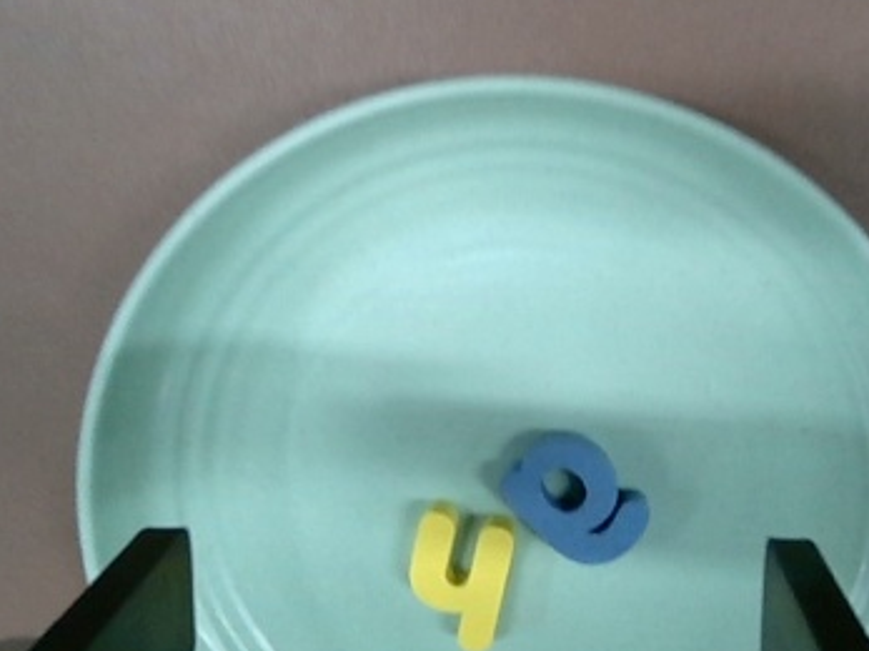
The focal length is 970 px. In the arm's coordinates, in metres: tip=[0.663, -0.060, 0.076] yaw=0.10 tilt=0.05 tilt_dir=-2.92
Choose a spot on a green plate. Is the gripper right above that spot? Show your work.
Green plate: at (482, 196)
Going straight down, the gripper lands at: (513, 447)
Gap right in the image ≈ -0.005 m
Gap up in the image ≈ 0.062 m
Image right, in the arm's axes = (cos(yaw), sin(yaw)) = (cos(0.10), sin(0.10)) = (0.995, 0.100)
Image up, in the arm's axes = (-sin(yaw), cos(yaw)) = (-0.100, 0.995)
Move = gap right × image right + gap up × image up = -0.005 × (0.995, 0.100) + 0.062 × (-0.100, 0.995) = (-0.011, 0.061) m
New position = tip + move = (0.663, -0.060) + (-0.011, 0.061) = (0.652, 0.001) m
Length of the move = √((-0.011)² + 0.061²) = 0.062 m
Lined up (within 0.02 m)? 0.062 ≥ 0.02, so no
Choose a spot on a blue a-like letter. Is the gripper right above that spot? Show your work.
Blue a-like letter: at (579, 499)
Going straight down, the gripper lands at: (513, 447)
Gap right in the image ≈ 0.016 m
Gap up in the image ≈ -0.013 m
Image right, in the arm's axes = (cos(yaw), sin(yaw)) = (cos(0.10), sin(0.10)) = (0.995, 0.100)
Image up, in the arm's axes = (-sin(yaw), cos(yaw)) = (-0.100, 0.995)
Move = gap right × image right + gap up × image up = 0.016 × (0.995, 0.100) + (-0.013) × (-0.100, 0.995) = (0.017, -0.011) m
New position = tip + move = (0.663, -0.060) + (0.017, -0.011) = (0.680, -0.071) m
Length of the move = √(0.017² + (-0.011)²) = 0.02025 m
Lined up (within 0.02 m)? 0.02025 ≥ 0.02, so no
